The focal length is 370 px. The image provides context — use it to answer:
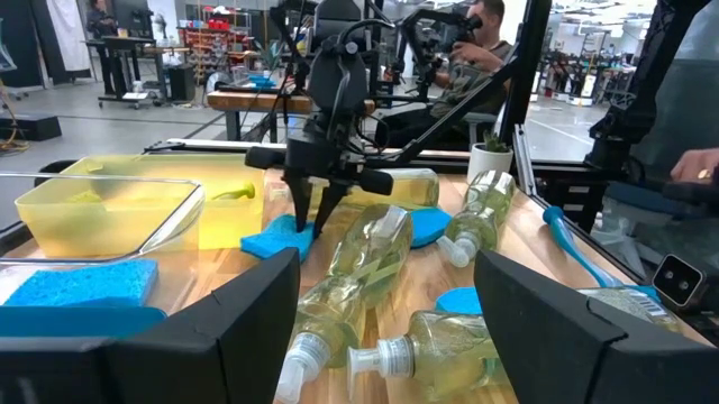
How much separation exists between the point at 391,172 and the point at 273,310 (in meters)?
0.542

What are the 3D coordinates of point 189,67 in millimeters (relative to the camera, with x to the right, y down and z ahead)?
(-2185, -1736, 4576)

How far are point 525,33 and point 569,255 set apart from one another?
1.460 feet

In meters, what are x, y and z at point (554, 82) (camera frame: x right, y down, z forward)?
(2.394, -1.521, 4.482)

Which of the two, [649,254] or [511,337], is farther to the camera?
[649,254]

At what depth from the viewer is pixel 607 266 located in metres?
0.479

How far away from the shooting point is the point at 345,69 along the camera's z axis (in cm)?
38.0

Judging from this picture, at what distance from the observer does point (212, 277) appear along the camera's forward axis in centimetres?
41.1

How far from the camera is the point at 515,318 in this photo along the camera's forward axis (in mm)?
84

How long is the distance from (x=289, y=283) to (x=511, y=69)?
0.768 metres

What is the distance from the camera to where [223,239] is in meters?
0.467

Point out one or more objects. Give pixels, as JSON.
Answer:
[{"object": "sponge", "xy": [275, 242]}]

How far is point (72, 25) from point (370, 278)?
5.924 metres

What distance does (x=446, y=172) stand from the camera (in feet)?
2.742

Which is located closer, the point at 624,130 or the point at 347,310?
the point at 347,310

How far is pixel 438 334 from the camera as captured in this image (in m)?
0.279

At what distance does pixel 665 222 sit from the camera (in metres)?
2.060

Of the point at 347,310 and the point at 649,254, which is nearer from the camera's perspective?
the point at 347,310
